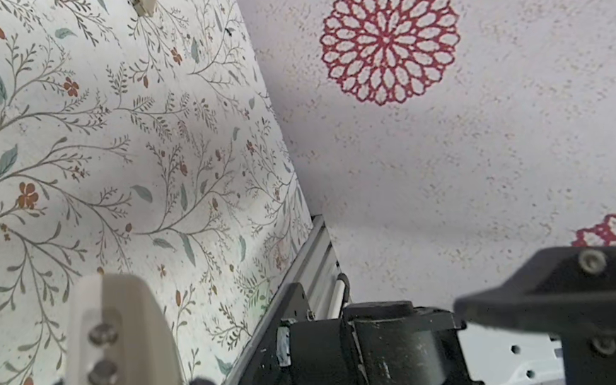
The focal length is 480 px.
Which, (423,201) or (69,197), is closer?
(69,197)

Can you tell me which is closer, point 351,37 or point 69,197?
point 69,197

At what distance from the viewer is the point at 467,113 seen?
2.415 ft

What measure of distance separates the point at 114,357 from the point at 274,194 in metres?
0.546

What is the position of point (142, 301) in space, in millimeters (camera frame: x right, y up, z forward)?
(-30, -19, 85)

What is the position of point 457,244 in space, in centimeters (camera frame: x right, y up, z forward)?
(18.6, -6.2, 78.2)

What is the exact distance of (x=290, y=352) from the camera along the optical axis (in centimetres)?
48.6

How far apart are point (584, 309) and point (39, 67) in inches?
10.56

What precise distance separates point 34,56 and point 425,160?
594 millimetres

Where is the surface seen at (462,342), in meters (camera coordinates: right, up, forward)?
(0.109, -0.107, 0.455)

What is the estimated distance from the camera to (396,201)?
2.565 feet

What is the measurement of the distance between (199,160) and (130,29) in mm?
132

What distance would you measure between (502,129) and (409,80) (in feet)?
0.400

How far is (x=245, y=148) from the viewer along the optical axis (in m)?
0.567

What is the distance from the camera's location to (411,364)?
44.1 cm

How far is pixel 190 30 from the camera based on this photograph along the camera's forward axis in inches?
19.66

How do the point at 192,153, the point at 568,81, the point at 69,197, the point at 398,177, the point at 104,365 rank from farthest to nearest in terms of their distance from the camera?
1. the point at 398,177
2. the point at 568,81
3. the point at 192,153
4. the point at 69,197
5. the point at 104,365

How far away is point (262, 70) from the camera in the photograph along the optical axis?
30.05 inches

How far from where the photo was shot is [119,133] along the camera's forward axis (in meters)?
0.330

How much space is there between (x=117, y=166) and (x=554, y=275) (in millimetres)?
246

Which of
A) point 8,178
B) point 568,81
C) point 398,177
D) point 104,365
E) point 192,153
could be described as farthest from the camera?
point 398,177

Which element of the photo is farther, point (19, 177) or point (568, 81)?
point (568, 81)

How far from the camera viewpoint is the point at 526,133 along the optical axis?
731 mm
